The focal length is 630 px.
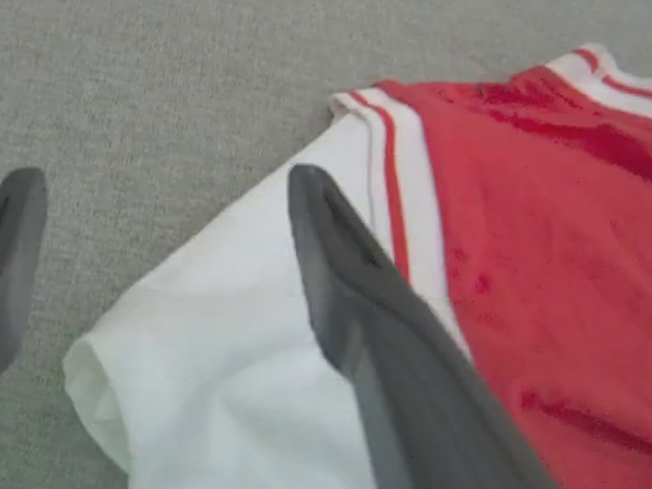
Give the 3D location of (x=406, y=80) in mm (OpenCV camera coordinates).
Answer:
(29, -60, 234)

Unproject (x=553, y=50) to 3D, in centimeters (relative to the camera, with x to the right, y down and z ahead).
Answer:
(8.9, -7.9, 27.1)

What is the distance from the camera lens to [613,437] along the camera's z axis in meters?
0.184

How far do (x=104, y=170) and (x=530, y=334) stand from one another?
0.404 ft

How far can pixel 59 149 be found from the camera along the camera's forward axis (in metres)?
0.172

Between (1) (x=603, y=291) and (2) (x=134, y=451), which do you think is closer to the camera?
(2) (x=134, y=451)

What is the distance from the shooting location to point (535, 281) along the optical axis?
19.6 centimetres

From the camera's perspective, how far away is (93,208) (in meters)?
0.169

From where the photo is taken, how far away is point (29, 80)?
17.9cm

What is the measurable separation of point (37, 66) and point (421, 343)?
0.160 metres

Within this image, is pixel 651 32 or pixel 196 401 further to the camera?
pixel 651 32

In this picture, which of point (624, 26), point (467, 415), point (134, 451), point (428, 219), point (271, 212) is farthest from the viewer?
point (624, 26)

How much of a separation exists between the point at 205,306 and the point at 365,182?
0.065 m

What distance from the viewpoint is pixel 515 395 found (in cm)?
17.6

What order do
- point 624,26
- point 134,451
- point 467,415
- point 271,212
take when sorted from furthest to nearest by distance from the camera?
point 624,26
point 271,212
point 134,451
point 467,415

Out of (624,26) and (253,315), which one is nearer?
(253,315)

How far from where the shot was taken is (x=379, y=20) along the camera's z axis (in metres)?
0.246

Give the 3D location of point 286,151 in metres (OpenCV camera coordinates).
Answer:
(-0.012, -0.030, 0.201)

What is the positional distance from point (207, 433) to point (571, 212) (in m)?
0.127

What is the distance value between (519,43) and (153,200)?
0.553 feet

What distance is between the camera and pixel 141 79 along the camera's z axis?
0.636 feet

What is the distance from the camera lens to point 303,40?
227mm
